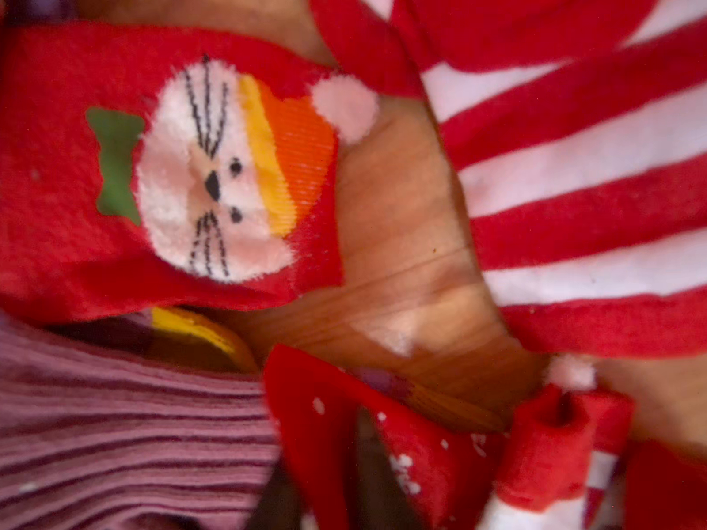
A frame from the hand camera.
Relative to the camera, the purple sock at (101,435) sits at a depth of eight centimetres.
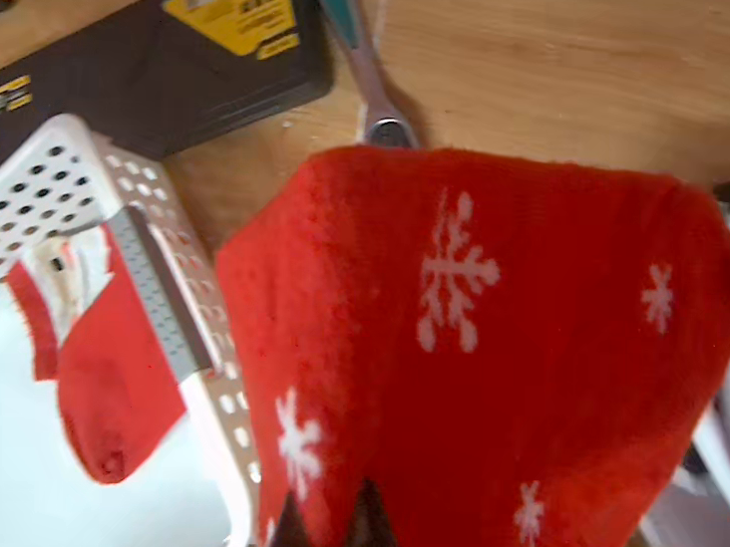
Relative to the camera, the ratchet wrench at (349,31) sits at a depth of thirty-five centimetres.
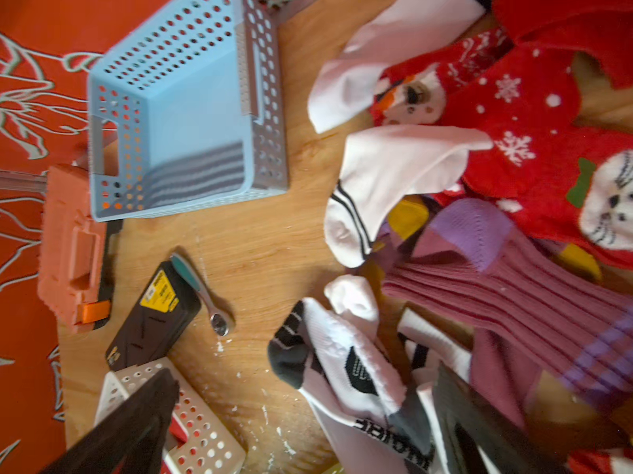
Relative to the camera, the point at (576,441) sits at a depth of twenty centimetres.
